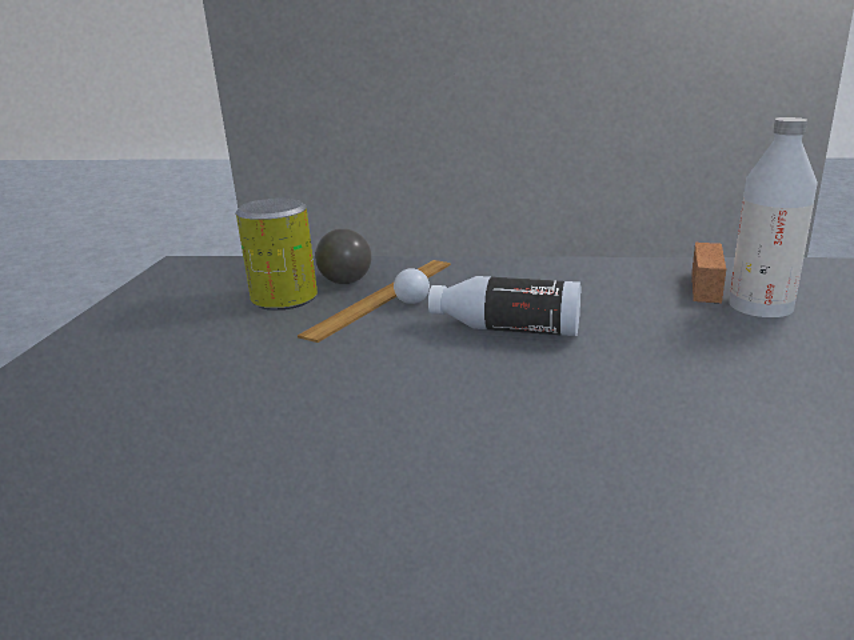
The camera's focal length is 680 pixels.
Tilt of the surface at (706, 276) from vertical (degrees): 0 degrees
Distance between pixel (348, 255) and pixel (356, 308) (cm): 8 centimeters
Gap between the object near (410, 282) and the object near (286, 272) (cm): 9 centimeters
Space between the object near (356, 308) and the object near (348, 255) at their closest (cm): 3 centimeters
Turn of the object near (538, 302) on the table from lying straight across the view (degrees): 16 degrees
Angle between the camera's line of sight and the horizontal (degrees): 24 degrees
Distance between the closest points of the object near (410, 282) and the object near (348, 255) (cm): 6 centimeters
